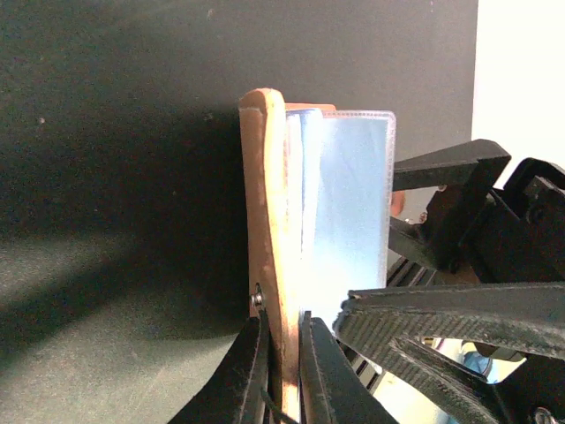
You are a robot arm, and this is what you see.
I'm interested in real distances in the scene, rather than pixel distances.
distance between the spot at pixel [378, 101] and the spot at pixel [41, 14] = 0.215 m
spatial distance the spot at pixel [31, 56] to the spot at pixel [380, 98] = 0.223 m
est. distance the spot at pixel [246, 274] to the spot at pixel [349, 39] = 0.154 m
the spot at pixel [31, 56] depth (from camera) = 0.084 m
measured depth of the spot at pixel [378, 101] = 0.253 m
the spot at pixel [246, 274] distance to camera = 0.155 m
